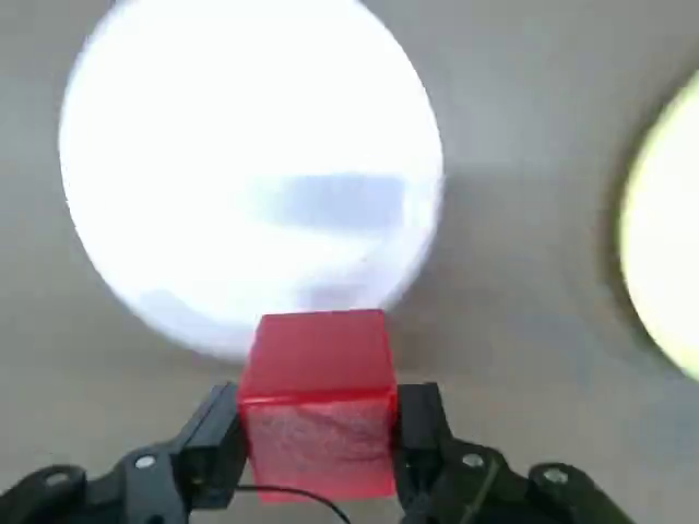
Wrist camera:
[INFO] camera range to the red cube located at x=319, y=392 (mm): 117
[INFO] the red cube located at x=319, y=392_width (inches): 1.7
